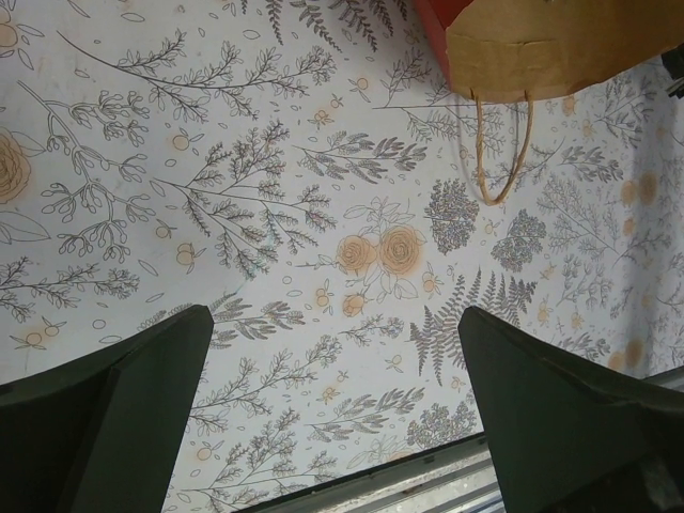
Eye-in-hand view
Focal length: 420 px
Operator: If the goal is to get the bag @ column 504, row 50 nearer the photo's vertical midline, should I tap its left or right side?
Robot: right
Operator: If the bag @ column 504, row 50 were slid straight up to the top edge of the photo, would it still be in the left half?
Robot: no
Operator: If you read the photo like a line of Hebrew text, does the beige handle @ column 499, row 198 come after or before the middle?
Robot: before
